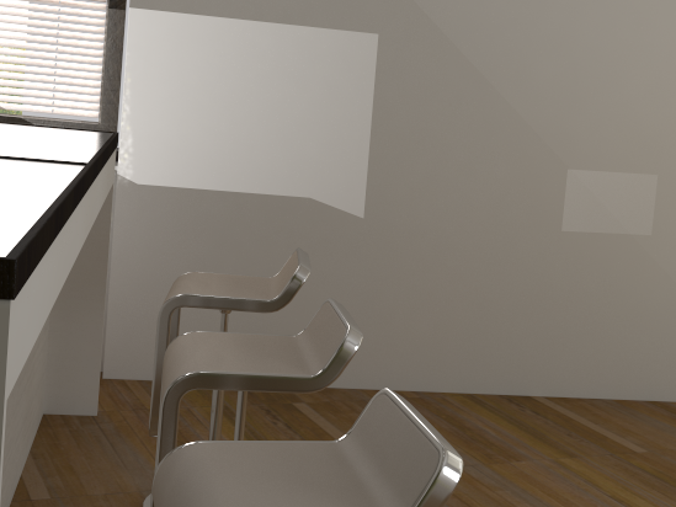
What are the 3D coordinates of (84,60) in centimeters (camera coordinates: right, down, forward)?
(-115, -88, 503)

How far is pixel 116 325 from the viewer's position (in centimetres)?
494

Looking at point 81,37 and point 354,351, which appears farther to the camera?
point 81,37

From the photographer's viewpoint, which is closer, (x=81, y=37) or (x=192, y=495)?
(x=192, y=495)

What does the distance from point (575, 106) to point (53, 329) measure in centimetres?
255

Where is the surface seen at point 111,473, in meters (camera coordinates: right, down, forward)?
(-0.78, 0.76, 3.84)

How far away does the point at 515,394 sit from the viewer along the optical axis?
17.3ft

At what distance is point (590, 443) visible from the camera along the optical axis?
463 centimetres

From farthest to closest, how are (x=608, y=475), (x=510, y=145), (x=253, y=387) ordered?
(x=510, y=145) → (x=608, y=475) → (x=253, y=387)

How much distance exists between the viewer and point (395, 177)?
5024 millimetres

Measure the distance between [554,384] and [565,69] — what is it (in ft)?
5.01

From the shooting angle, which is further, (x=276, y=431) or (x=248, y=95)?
(x=248, y=95)

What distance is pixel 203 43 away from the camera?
4.80m

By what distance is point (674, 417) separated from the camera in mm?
5138

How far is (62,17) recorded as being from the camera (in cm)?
498

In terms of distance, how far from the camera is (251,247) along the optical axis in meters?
4.98

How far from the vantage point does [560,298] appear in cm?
524

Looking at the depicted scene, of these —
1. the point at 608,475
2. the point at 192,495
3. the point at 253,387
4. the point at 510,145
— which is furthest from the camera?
the point at 510,145

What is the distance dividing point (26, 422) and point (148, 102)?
5.26ft

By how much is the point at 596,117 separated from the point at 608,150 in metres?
0.17

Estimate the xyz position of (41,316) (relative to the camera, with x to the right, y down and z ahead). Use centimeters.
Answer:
(-49, 11, 186)

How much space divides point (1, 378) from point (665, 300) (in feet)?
14.4

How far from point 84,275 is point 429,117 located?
1707 millimetres
